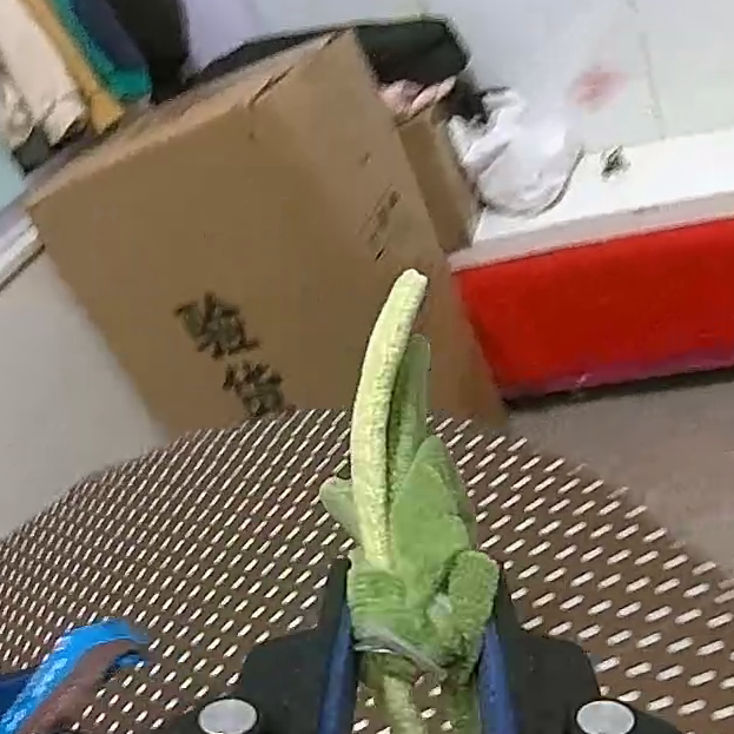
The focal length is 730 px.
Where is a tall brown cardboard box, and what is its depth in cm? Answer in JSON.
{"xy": [238, 235], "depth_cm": 86.7}
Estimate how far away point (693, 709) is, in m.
0.216
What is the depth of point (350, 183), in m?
0.892
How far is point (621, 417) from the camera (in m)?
1.351
